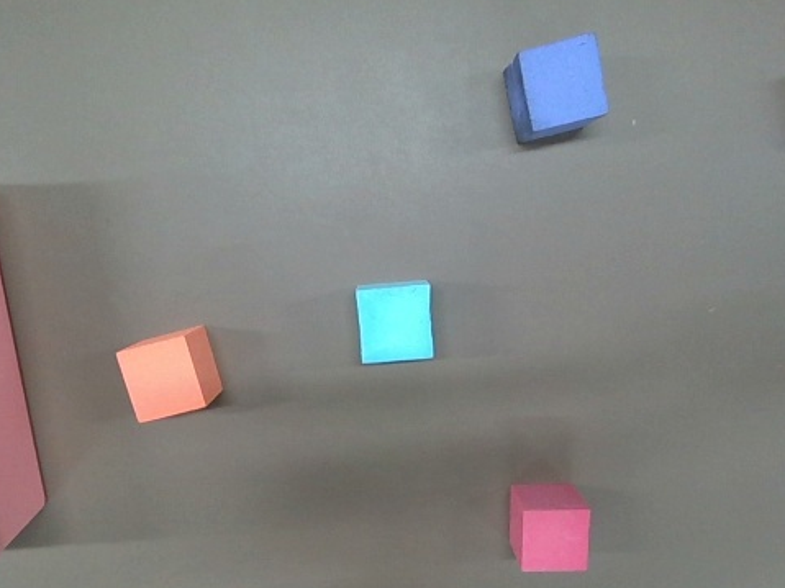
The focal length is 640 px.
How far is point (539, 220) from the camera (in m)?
0.55
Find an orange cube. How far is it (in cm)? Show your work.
Pixel: (169, 370)
Endpoints: (127, 387), (215, 362)
Size in pixels = sqrt((215 - 127)^2 + (387 - 362)^2) = 91 px
True size ≈ 7.7 cm
Distance = focal length * true size / size in pixels = 640 * 7.7 / 91 = 54.2 cm
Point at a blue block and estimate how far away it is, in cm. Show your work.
Pixel: (554, 81)
Endpoints: (545, 46), (567, 130)
Size in pixels = sqrt((567 - 545)^2 + (130 - 46)^2) = 87 px
True size ≈ 6.2 cm
Distance = focal length * true size / size in pixels = 640 * 6.2 / 87 = 45.6 cm
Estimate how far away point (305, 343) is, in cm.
57.3
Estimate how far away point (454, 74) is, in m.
0.53
